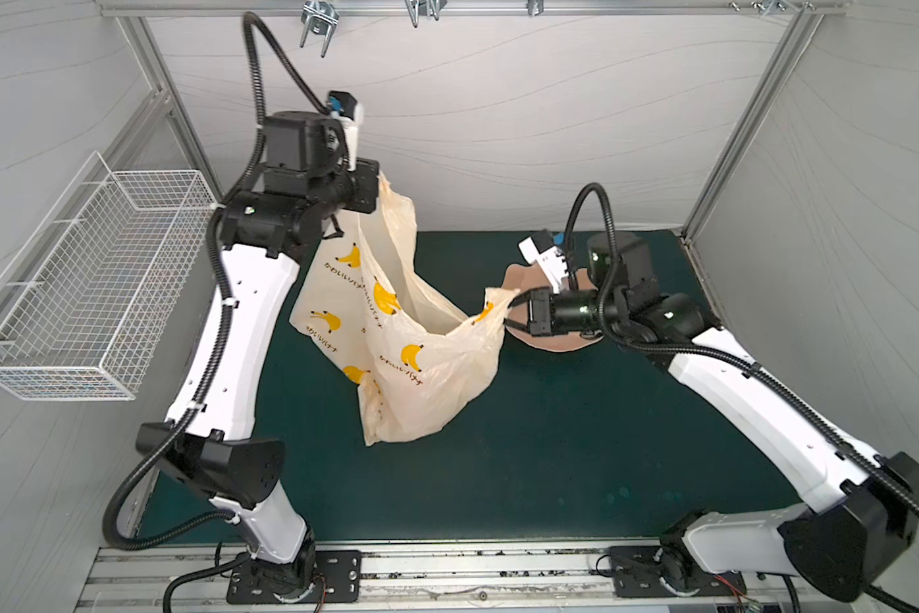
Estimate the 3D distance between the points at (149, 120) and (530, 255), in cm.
74.2
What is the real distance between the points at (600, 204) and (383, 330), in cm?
35.4
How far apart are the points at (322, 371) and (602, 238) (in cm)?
57.6
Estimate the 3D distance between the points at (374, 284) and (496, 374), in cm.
23.8
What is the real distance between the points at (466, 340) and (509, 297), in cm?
8.7
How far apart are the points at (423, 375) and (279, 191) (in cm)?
34.8
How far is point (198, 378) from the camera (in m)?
0.442
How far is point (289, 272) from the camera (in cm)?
48.6
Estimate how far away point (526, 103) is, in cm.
98.6
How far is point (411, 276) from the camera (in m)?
0.806
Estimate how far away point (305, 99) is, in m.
0.577
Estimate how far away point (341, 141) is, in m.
0.569
